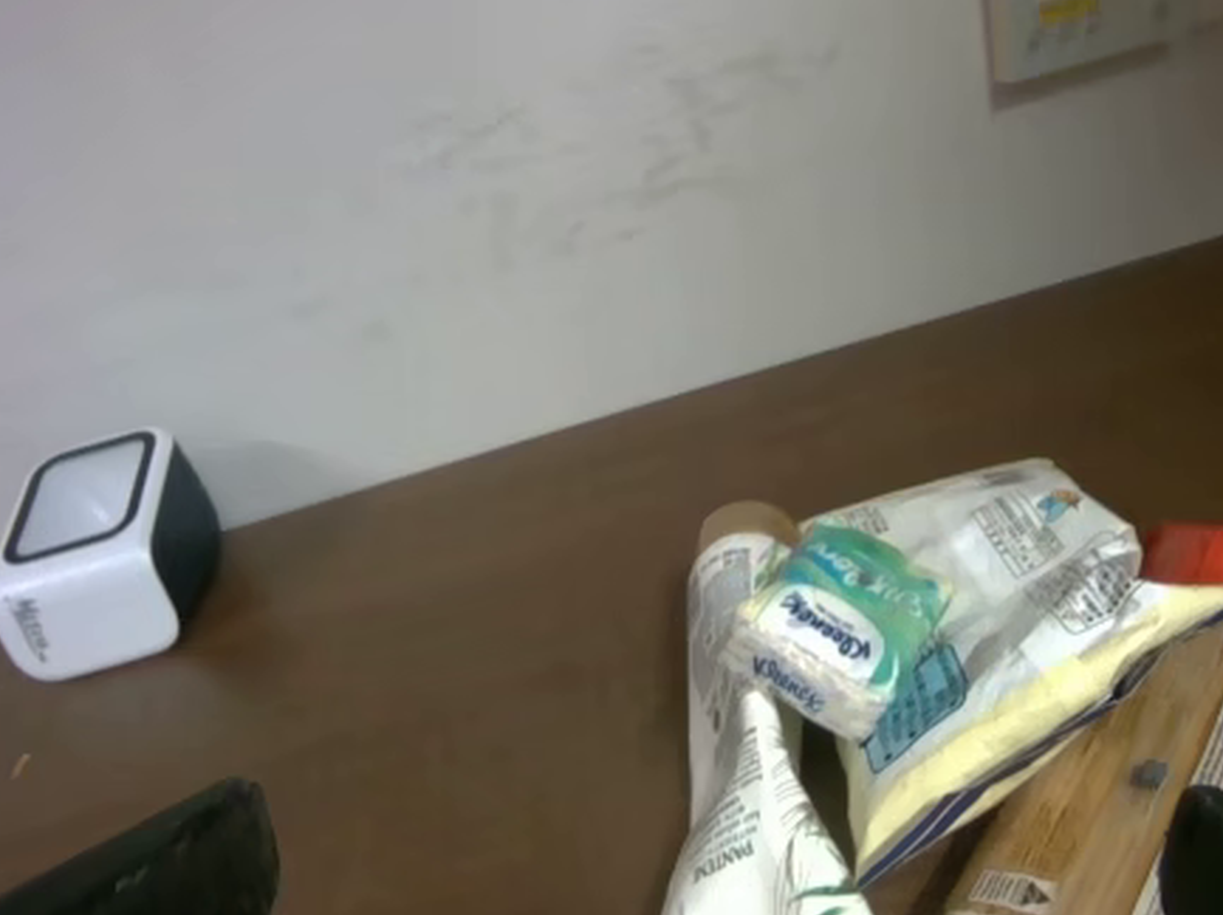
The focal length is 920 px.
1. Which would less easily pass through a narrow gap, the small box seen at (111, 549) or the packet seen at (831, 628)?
the small box
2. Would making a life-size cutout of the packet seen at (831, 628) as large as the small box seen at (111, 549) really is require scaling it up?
yes
